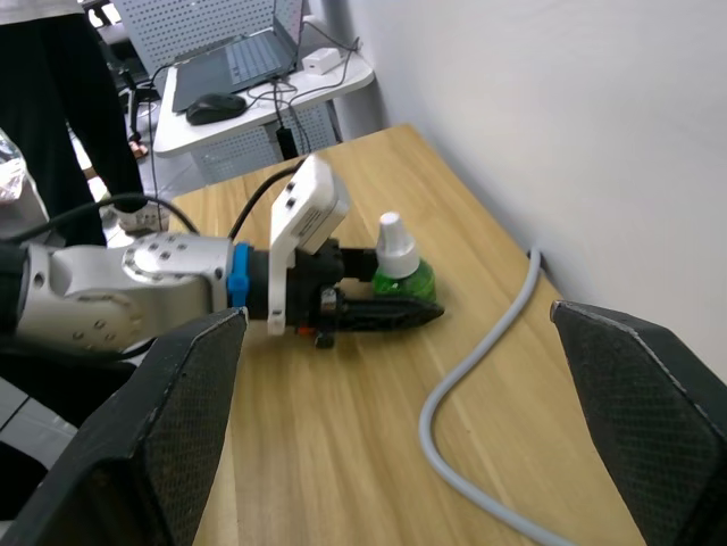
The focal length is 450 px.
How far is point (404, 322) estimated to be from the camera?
0.984ft

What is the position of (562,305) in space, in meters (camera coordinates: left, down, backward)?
(-0.045, 0.007, -0.101)

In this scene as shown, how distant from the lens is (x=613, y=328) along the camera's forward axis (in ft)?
0.267

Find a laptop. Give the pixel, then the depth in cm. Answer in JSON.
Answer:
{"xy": [244, 56], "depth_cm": 94.9}

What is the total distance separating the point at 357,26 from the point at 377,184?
18.63 inches

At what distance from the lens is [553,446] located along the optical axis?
0.769 feet

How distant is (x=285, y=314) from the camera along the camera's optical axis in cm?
28.3

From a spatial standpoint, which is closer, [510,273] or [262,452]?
[262,452]

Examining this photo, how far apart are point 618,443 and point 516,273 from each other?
0.262 metres

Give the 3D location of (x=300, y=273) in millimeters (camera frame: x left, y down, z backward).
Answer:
(40, 0, -277)

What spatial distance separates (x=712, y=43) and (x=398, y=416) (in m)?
0.224

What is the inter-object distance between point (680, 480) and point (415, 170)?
418 mm

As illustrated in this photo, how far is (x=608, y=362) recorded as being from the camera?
8.2cm

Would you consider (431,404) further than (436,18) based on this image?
No

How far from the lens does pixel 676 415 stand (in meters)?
0.065

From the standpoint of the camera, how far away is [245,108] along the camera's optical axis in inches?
30.20

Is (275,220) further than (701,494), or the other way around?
(275,220)

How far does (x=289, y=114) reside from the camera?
0.741 metres
